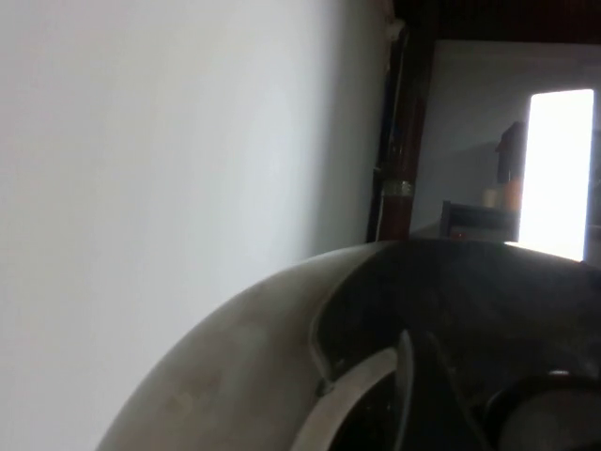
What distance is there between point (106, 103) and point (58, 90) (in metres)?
0.098

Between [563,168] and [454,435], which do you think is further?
[563,168]

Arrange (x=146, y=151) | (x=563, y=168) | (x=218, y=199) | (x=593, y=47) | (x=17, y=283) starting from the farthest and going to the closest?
(x=593, y=47)
(x=563, y=168)
(x=218, y=199)
(x=146, y=151)
(x=17, y=283)

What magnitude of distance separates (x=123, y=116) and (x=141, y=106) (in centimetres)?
5.5

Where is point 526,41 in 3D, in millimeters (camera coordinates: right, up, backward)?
(1439, 1206, -3593)

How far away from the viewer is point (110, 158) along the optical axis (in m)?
0.834

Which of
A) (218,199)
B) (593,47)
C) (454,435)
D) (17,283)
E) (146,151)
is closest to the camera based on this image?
(454,435)

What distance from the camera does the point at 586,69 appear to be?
138.64 inches

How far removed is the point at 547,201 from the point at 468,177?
0.911 metres

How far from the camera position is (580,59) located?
11.604ft

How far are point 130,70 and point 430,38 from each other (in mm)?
3139

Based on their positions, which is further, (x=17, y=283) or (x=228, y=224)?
(x=228, y=224)

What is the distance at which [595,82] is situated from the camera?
3.501 metres

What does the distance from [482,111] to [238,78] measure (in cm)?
274.1

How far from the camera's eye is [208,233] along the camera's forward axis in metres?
1.178

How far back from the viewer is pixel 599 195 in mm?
2789

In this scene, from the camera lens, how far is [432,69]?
148.68 inches

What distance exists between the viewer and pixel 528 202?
2.821m

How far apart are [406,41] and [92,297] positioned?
328.7 cm

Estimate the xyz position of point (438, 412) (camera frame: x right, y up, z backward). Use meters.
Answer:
(0.020, -0.026, -0.082)

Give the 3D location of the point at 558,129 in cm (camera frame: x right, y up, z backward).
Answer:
(128.5, 51.5, -281.7)

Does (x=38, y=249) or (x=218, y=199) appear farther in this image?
(x=218, y=199)

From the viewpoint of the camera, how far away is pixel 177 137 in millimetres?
1030
